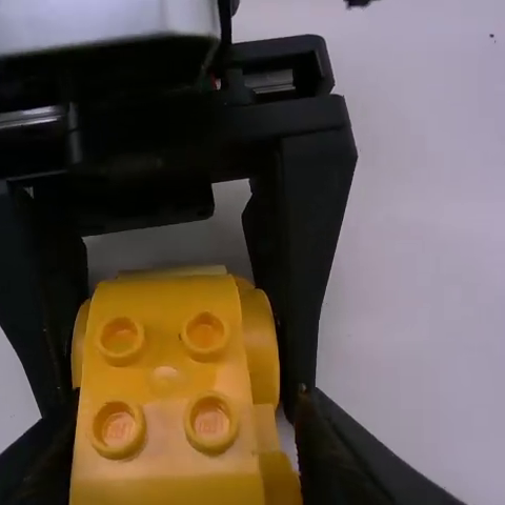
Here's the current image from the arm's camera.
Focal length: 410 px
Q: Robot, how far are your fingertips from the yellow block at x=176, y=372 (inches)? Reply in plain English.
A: The straight-line distance between the gripper tips and the yellow block at x=176, y=372 is 0.8 inches.
